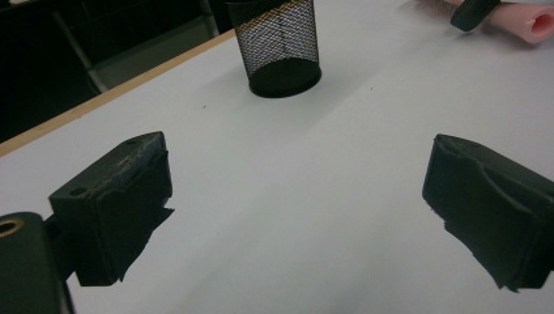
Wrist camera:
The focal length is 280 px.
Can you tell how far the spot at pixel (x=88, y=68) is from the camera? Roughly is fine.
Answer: Around 140cm.
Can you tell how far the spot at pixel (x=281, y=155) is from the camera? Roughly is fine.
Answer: Around 23cm.
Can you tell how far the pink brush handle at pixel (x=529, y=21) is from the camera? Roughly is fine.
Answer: Around 27cm.
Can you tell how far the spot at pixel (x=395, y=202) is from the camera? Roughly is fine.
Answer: Around 18cm.
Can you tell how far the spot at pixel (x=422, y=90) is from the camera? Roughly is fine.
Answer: Around 26cm.
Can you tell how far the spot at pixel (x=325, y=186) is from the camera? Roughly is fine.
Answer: Around 20cm.
